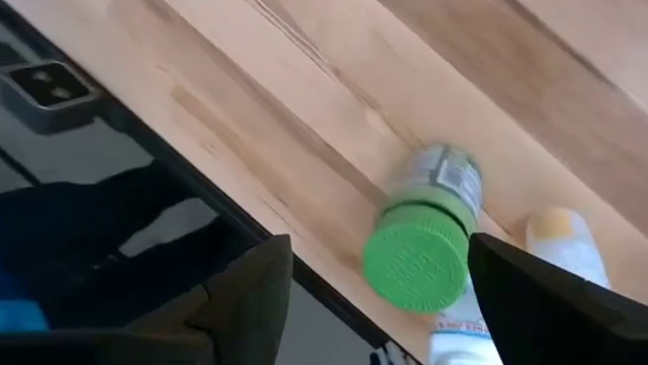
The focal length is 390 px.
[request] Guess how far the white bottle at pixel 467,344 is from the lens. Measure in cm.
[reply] 20 centimetres
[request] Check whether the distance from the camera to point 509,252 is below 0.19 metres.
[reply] yep
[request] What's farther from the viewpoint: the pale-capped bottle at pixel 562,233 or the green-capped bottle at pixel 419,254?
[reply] the pale-capped bottle
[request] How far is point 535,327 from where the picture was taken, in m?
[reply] 0.07 metres
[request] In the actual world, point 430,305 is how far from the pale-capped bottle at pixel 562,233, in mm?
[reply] 96 millimetres
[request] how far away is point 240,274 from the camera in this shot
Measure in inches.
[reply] 3 inches
